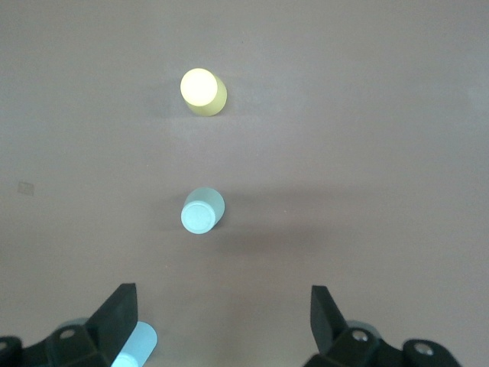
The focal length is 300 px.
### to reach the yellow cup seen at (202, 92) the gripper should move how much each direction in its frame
Left: 5.2 centimeters / up: 16.6 centimeters / forward: 30.5 centimeters

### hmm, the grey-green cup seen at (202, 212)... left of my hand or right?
Left

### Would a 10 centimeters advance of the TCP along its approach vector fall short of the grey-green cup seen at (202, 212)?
Yes

